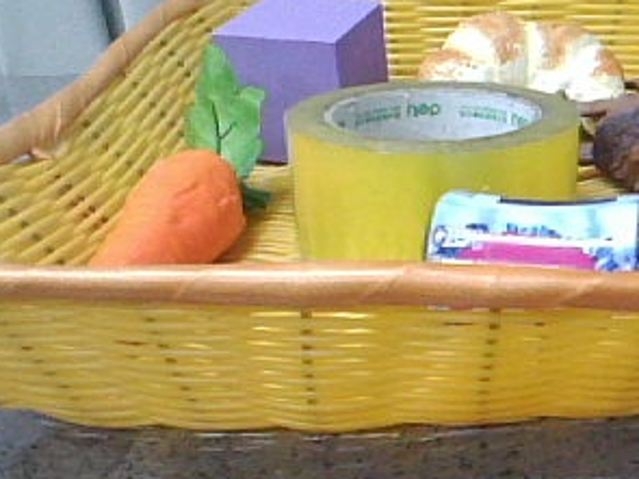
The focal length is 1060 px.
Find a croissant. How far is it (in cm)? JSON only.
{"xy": [523, 57], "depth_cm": 48.7}
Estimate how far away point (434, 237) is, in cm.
30.5
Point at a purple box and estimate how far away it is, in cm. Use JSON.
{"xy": [302, 57], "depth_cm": 46.7}
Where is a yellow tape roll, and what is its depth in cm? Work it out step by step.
Position in the image: (434, 167)
Edges: (291, 169), (577, 169)
Apparent size = 577 − 291 = 286 px
True size ≈ 10.2 cm
Distance from the camera = focal length × true size ÷ apparent size = 1060 × 10.2 ÷ 286 = 37.8 cm
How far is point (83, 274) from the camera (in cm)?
24.9
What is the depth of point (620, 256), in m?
0.293
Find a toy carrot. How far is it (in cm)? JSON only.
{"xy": [178, 206], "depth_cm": 38.0}
